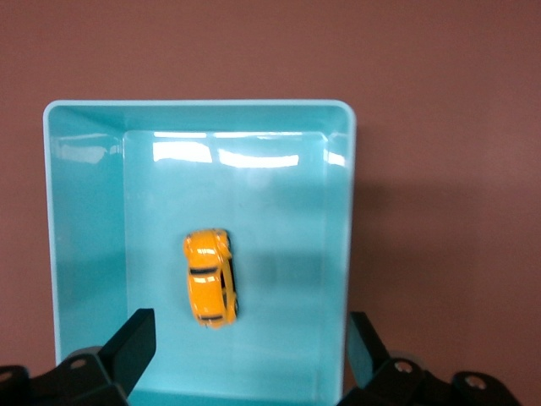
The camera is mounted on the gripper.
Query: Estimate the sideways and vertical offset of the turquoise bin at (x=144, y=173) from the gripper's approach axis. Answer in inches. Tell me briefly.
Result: Go 5.2 in left and 3.2 in up.
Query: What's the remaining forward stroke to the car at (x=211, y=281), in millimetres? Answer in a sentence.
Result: Moving straight along its axis, the tool tip reaches the level of the car at (x=211, y=281) after 159 mm.
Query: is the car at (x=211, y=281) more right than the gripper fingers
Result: nope
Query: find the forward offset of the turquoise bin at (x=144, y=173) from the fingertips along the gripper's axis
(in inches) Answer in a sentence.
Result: The approach-axis offset between the TCP and the turquoise bin at (x=144, y=173) is 8.1 in.
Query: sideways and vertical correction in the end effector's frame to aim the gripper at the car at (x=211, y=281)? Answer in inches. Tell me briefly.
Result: Go 2.0 in left and 1.0 in down.
